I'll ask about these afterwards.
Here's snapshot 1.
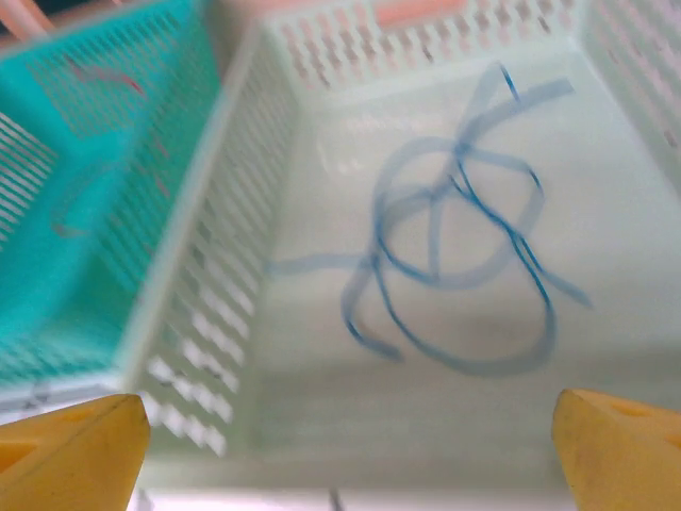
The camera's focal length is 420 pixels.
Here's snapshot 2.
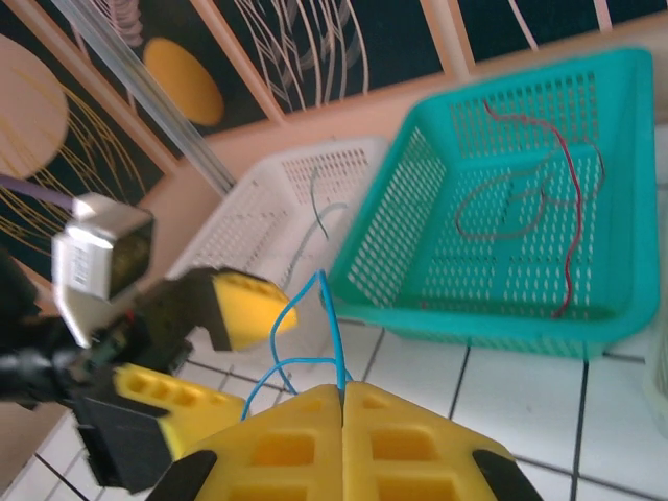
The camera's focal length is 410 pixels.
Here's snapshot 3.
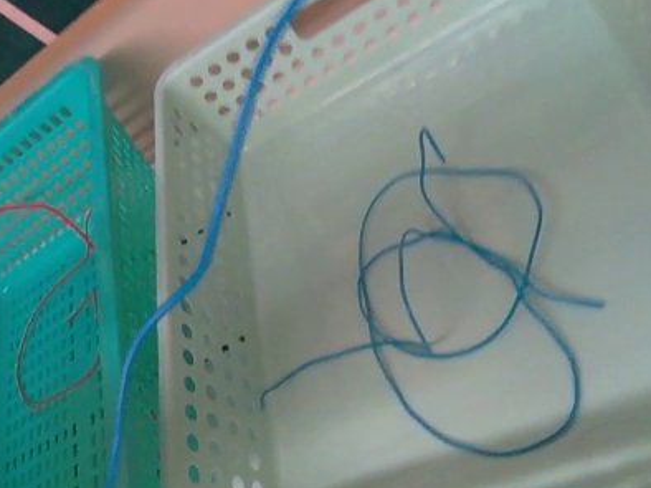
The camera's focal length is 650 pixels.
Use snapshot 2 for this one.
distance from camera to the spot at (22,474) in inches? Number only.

24.1

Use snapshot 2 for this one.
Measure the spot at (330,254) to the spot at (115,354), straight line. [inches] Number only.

9.9

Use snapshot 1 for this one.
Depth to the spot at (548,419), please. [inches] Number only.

7.0

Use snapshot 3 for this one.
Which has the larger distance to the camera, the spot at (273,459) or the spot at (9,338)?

spot at (9,338)

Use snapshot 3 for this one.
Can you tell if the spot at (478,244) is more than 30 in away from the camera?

nope

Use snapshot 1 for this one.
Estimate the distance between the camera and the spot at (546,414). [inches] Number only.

7.0

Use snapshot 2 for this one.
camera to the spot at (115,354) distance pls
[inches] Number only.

9.0

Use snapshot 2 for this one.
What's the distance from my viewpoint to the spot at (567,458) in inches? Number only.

12.0

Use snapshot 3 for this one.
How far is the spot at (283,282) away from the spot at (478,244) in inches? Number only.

4.7

